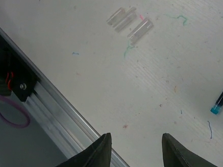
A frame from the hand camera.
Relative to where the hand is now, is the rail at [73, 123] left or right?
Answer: left
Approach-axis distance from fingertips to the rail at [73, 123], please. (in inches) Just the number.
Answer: 5
